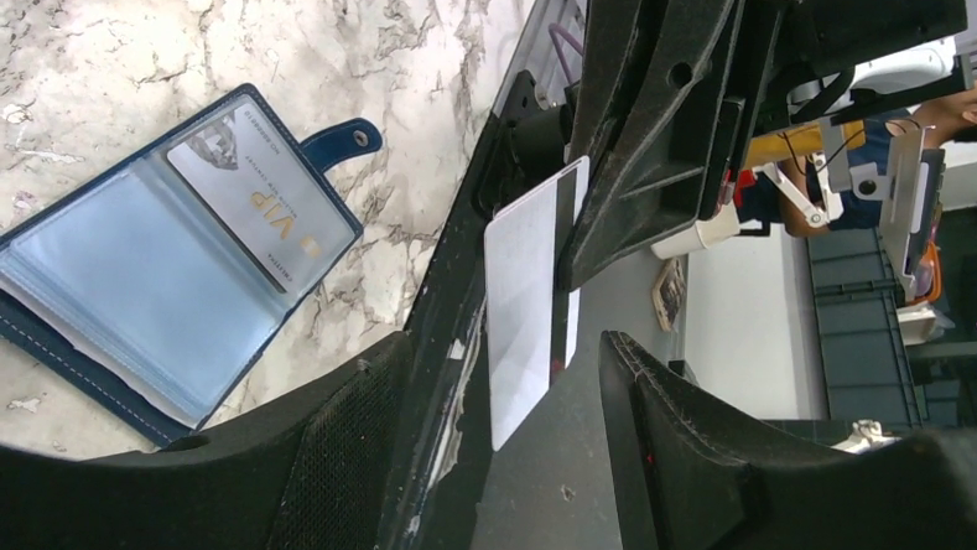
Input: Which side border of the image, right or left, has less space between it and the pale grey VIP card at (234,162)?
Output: Left.
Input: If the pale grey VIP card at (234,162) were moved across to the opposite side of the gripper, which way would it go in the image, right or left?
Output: Right.
